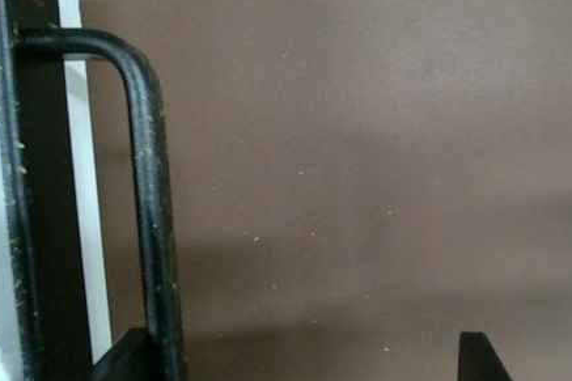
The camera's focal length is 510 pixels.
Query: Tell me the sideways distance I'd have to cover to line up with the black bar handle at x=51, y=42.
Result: Estimate: 7.7 centimeters to the left.
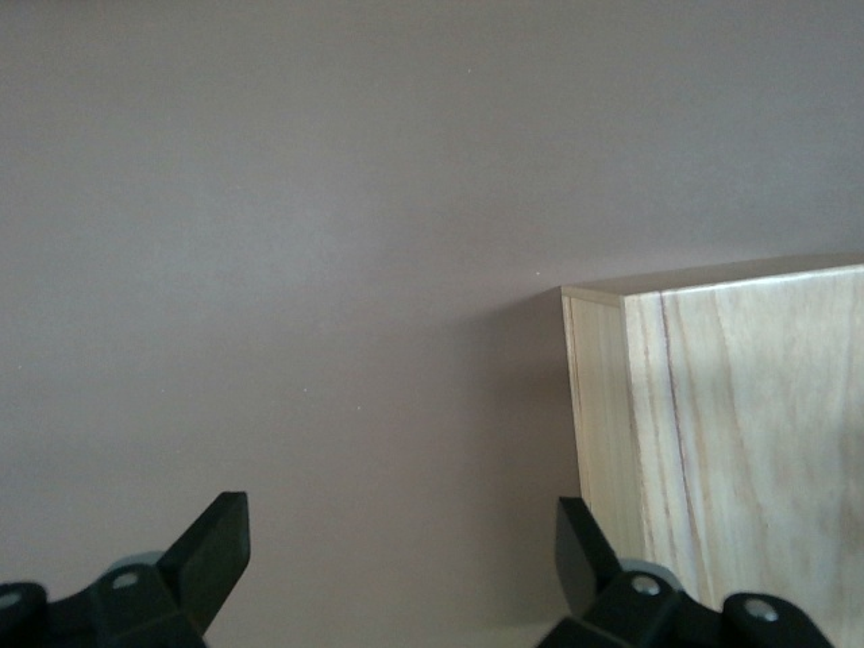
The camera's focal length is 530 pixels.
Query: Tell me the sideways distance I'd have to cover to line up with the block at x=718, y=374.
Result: Estimate: 22.2 centimeters to the right.
